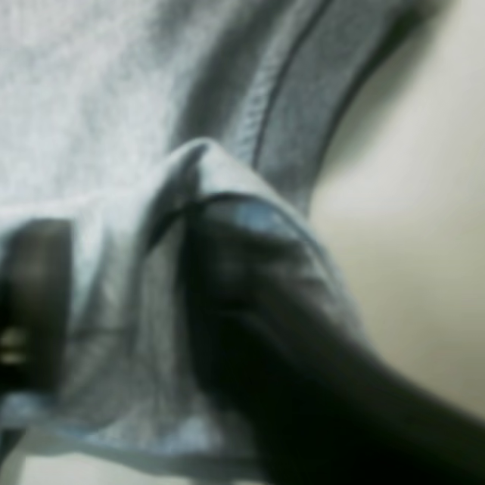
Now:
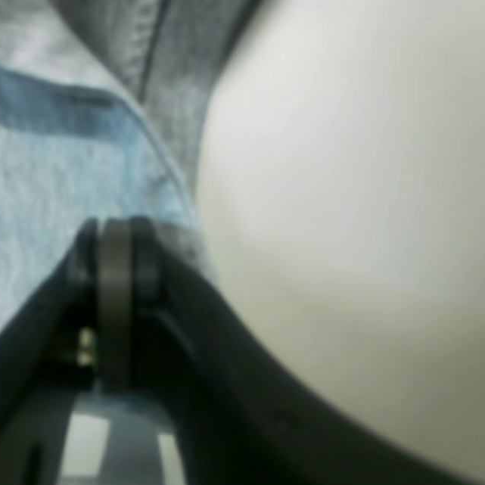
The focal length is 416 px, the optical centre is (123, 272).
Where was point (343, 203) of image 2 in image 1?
out of view
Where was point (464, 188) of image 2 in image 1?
out of view
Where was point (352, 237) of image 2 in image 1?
out of view
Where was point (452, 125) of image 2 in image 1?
out of view
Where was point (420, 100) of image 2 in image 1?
out of view
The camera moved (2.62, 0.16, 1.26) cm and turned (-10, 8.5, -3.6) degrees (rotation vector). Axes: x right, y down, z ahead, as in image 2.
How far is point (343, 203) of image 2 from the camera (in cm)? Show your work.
In image 1: out of view, so can't triangulate
Depth by eye ≈ 12.0 cm
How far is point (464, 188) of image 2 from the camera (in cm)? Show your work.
In image 1: out of view, so can't triangulate
Depth by eye ≈ 11.8 cm
